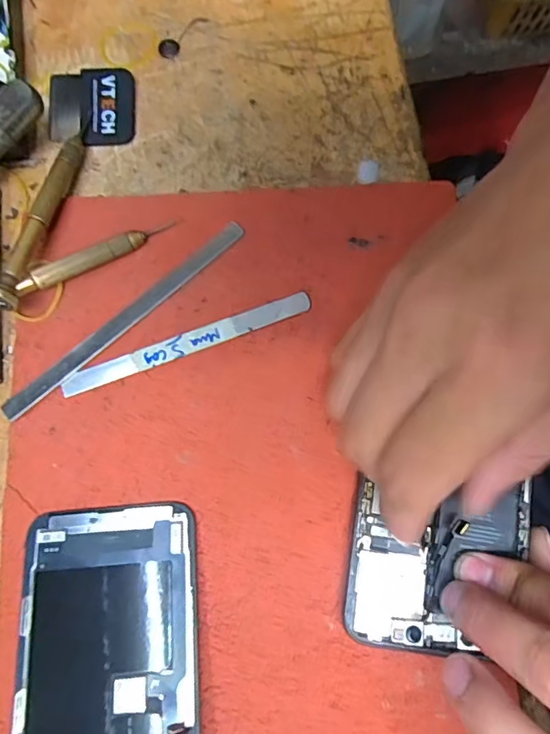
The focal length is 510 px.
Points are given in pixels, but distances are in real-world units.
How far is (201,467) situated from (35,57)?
0.738 feet

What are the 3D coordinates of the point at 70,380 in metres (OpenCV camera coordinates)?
(-0.088, 0.006, 0.224)

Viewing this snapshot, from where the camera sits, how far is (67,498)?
21.3 cm

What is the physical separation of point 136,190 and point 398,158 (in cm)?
12.9

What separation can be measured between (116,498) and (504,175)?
0.612ft

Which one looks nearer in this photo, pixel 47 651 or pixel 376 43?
pixel 47 651

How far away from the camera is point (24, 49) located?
0.889ft

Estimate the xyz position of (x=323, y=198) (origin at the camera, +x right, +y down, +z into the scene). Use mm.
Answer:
(23, -79, 241)

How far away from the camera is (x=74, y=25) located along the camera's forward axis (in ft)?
0.906

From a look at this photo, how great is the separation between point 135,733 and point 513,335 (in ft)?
0.617

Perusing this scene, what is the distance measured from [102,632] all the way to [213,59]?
272 mm

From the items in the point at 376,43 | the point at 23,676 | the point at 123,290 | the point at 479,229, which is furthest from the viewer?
the point at 376,43

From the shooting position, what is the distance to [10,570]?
20.6cm

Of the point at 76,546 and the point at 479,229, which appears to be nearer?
the point at 479,229

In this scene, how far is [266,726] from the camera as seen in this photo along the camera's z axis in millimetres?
189

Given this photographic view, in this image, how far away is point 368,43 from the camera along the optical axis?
26.8cm

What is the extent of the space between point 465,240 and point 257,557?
0.144 m

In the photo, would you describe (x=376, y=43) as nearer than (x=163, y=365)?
No

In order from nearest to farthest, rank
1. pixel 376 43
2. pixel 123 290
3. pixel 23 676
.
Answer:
pixel 23 676
pixel 123 290
pixel 376 43

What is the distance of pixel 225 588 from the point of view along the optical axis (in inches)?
7.99

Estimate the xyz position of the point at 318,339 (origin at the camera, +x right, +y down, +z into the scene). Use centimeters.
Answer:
(2.0, -1.2, 22.6)

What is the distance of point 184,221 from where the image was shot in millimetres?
244

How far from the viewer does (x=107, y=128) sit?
0.846ft
